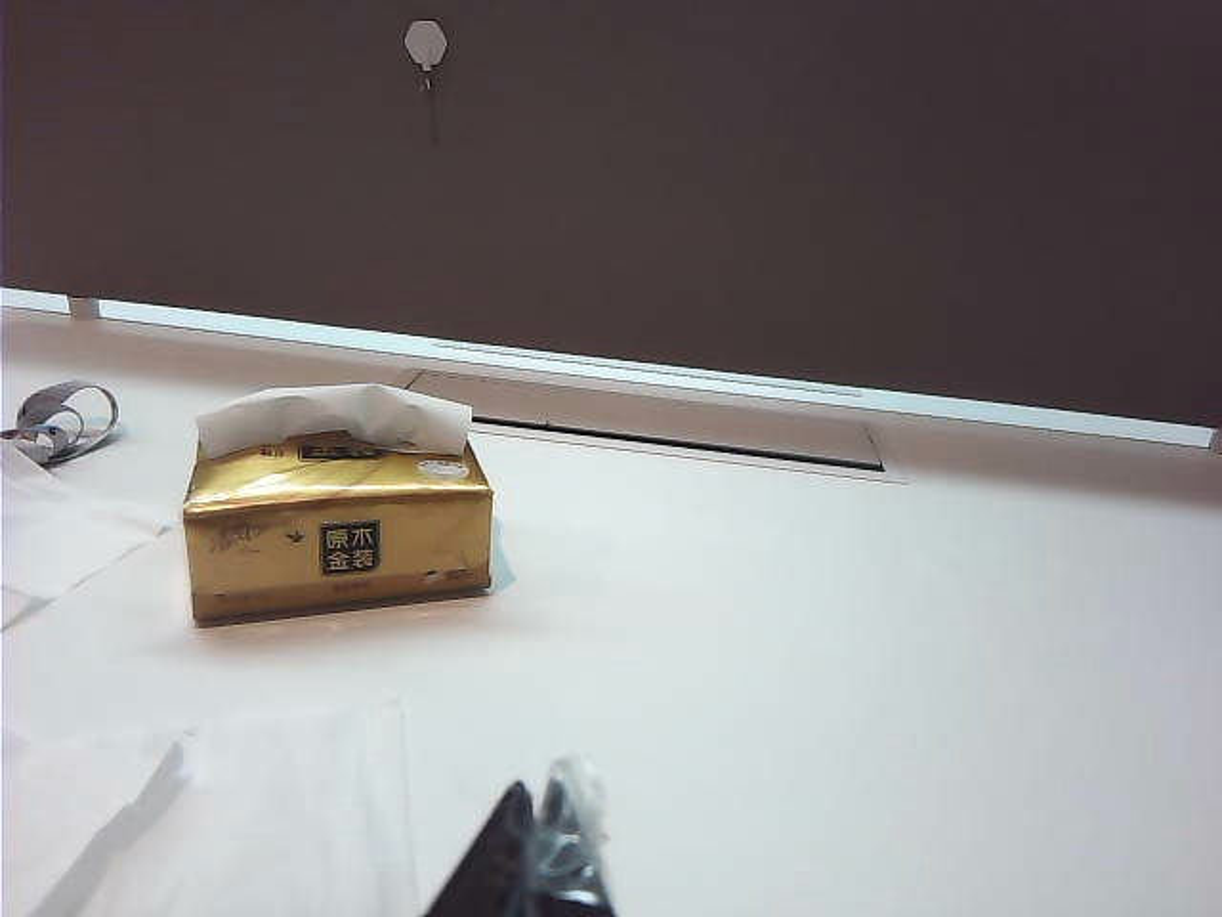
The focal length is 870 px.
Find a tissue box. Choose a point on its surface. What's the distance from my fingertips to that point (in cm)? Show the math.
Where the fingertips would meet: at (540, 794), depth ≈ 9.6 cm
Tissue box: at (308, 524), depth ≈ 39.0 cm
Ahead = object depth − fingertip depth = 39.0 − 9.6 = 29.4 cm
Right of the fingertips ≈ -13.2 cm
Down from the fingertips ≈ -0.6 cm
Straight-line distance = √(ahead² + right² + down²) = √(29.4² + (-13.2)² + (-0.6)²) = 32.2 cm
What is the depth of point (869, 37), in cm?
62.1
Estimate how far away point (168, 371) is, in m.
0.673
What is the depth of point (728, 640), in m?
0.421
